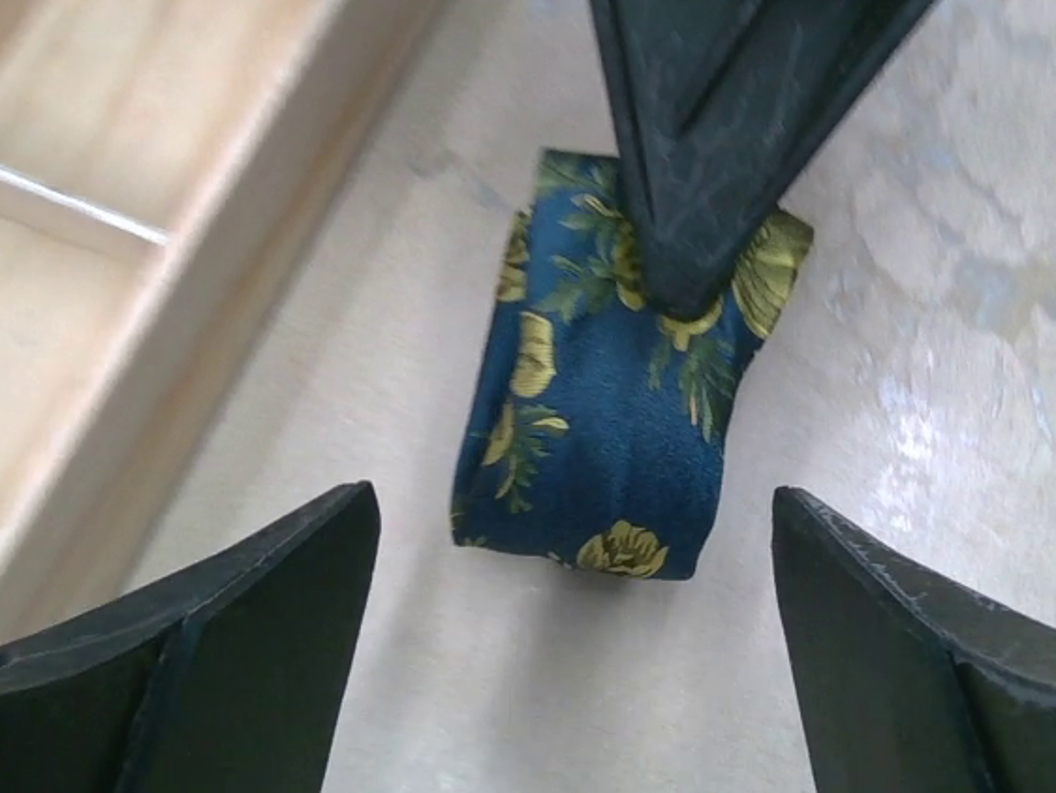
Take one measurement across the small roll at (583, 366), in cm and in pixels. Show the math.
Actual size ≈ 5.0 cm
Edge pixels: (488, 337), (729, 412)
Size in pixels = √((729 − 488)² + (412 − 337)²) = 252 px
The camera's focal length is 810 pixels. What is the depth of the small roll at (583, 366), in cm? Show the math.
Distance from the camera = focal length × actual size / size in pixels = 810 × 5.0 / 252 = 16.1 cm
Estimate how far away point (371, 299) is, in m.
0.23
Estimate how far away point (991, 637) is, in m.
0.08
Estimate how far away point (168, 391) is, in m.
0.20
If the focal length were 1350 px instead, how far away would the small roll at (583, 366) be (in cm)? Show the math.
Distance from the camera = focal length × actual size / size in pixels = 1350 × 5.0 / 252 = 26.8 cm
